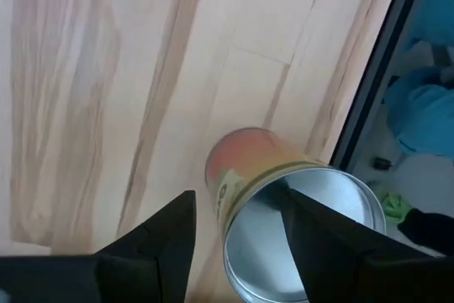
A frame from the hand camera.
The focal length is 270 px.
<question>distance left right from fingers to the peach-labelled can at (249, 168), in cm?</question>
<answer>0.5 centimeters to the right</answer>
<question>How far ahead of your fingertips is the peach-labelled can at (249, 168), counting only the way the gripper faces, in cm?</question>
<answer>1.3 centimeters</answer>
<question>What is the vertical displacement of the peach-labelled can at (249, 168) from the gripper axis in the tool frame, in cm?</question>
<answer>0.9 centimeters up</answer>
